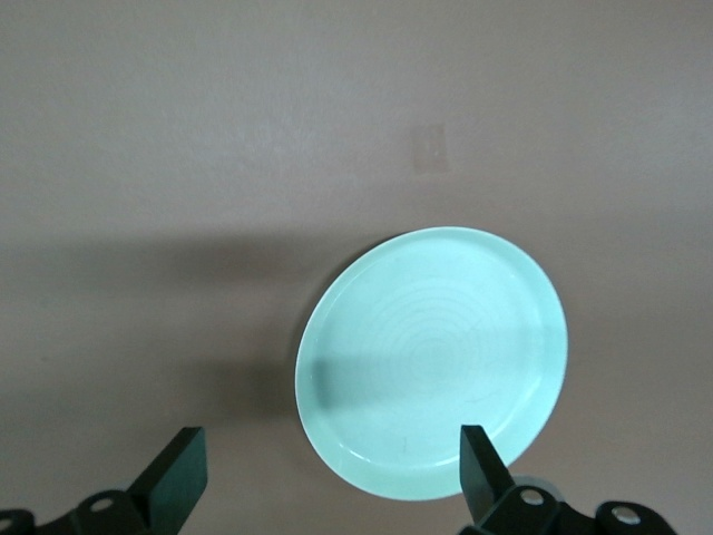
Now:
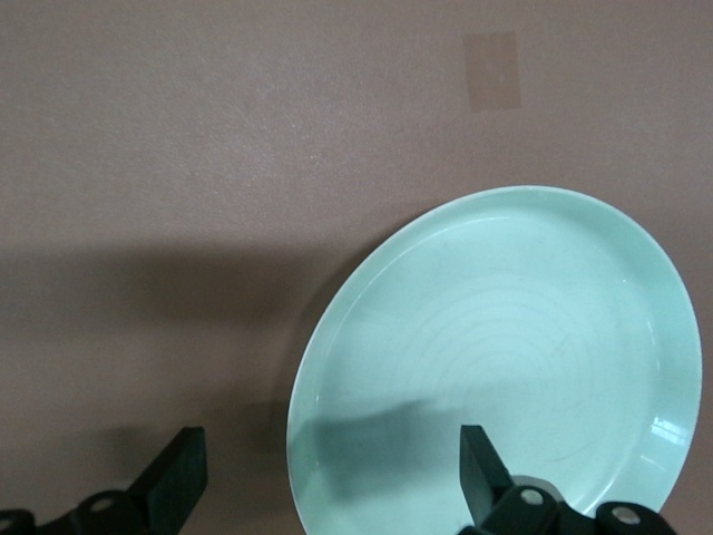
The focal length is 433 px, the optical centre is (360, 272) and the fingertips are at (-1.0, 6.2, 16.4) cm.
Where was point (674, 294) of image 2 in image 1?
[549, 296]
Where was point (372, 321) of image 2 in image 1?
[350, 307]
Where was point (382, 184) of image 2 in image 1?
[357, 222]
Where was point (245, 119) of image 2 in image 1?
[271, 185]
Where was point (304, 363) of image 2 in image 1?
[307, 330]
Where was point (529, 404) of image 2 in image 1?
[453, 363]
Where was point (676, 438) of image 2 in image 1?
[552, 389]
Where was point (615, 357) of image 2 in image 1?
[513, 334]
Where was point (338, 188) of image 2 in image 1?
[328, 225]
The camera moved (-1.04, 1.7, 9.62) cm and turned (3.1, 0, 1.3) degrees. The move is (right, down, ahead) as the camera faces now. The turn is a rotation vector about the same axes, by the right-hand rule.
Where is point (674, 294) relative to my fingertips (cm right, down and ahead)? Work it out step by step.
In image 1: (549, 296)
Lens distortion: small
Corrected for the turn = (549, 296) rotated by (-3.1, 0, -1.3) degrees = (551, 315)
Disparity in x = 551 - 674 = -123 px
Pixels from centre = 551 - 360 = 191 px
Depth = (focal length * move right - pixels from centre * move ahead) / disparity = (433 * (-1.04) - 191 * 9.62) / (-123) = (-450.32 - 1837.42) / (-123) = -2287.74 / (-123) = 18.6 cm
Right of the camera ~ 13.7 cm
Down from the camera ~ 1.0 cm
From the fingertips = (right, down, depth) - fingertips = (13.7, 1.0, 18.6) - (-1.0, 6.2, 16.4) = (14.7, -5.2, 2.2) cm
Would the fingertips close on that exact spot? no
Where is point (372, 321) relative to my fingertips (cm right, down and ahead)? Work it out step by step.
In image 1: (350, 307)
Lens distortion: small
Corrected for the turn = (350, 307) rotated by (-3.1, 0, -1.3) degrees = (351, 331)
Disparity in x = 351 - 372 = -21 px
Pixels from centre = 351 - 360 = -9 px
Depth = (focal length * move right - pixels from centre * move ahead) / disparity = (433 * (-1.04) - (-9) * 9.62) / (-21) = (-450.32 - (-86.58)) / (-21) = -363.74 / (-21) = 17.3 cm
Right of the camera = (x - centre x) * depth / focal length = (372 - 360) * 17.3 / 433 = 0.5 cm
Down from the camera = (y - centre y) * depth / focal length = (321 - 272) * 17.3 / 433 = 2.0 cm
From the fingertips = (right, down, depth) - fingertips = (0.5, 2.0, 17.3) - (-1.0, 6.2, 16.4) = (1.5, -4.2, 0.9) cm
Would the fingertips close on that exact spot? no
